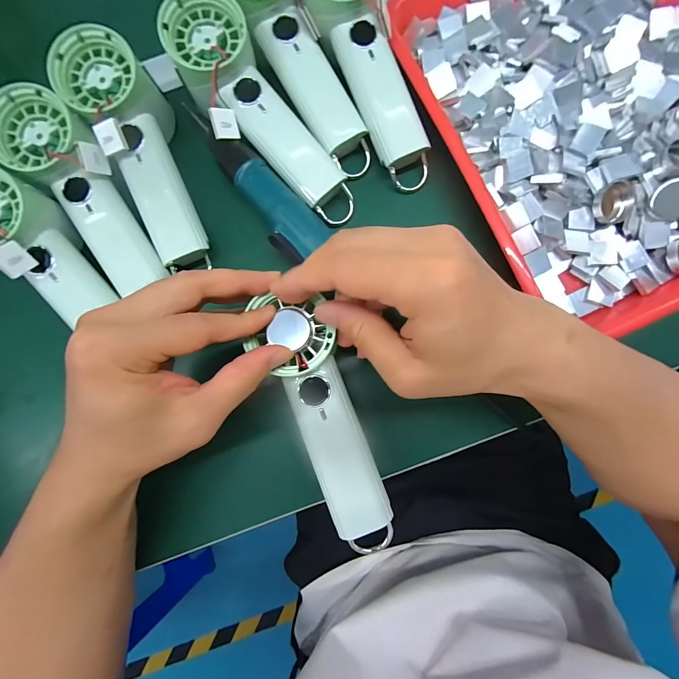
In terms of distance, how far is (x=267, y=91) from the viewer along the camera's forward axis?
245 millimetres

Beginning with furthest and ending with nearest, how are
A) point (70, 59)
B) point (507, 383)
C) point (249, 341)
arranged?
point (70, 59)
point (249, 341)
point (507, 383)

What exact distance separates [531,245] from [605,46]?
18.9 centimetres

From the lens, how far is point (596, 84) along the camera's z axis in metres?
0.263

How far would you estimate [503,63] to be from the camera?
0.261m

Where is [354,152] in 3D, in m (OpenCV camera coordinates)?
(0.013, -0.162, 0.269)

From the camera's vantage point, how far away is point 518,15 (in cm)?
26.7

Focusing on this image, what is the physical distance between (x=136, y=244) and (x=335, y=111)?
0.195 m

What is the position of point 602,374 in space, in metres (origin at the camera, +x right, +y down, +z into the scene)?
(0.140, 0.018, 0.165)

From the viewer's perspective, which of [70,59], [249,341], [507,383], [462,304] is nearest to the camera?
[462,304]

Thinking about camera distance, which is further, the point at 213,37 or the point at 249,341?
the point at 213,37

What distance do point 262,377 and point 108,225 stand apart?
0.184m

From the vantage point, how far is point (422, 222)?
0.913ft

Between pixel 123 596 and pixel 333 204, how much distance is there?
0.338 metres

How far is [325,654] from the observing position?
0.234 meters

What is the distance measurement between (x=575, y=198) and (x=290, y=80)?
0.829ft

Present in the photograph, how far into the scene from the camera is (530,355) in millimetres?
157

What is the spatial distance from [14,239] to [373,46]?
30.5 cm

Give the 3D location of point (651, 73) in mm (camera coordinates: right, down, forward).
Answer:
(256, -218, 254)

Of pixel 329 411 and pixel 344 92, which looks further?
pixel 344 92

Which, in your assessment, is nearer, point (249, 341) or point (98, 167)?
point (249, 341)

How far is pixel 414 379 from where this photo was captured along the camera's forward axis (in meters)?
0.151

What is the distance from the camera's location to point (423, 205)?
0.905 feet
